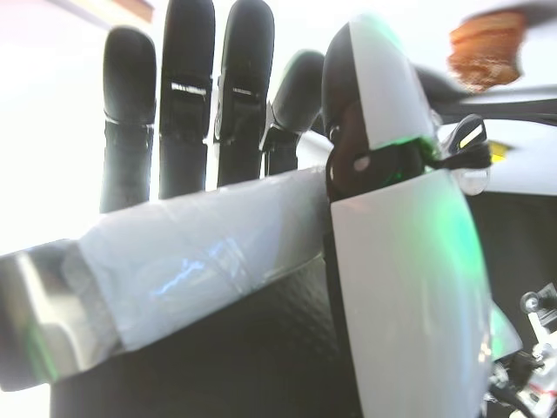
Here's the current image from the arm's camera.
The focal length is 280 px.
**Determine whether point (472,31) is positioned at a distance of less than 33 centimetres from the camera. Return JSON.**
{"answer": true}

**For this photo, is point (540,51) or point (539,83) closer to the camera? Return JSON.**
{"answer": "point (540,51)"}

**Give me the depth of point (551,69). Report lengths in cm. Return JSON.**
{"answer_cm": 17.9}

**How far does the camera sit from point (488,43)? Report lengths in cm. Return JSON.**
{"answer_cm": 14.7}

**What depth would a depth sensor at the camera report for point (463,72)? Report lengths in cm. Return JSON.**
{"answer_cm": 16.2}

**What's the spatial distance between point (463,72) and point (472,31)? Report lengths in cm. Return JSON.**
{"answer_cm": 2.2}

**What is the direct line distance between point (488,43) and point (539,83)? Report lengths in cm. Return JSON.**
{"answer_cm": 9.1}

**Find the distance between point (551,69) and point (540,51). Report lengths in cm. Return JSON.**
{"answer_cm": 2.3}

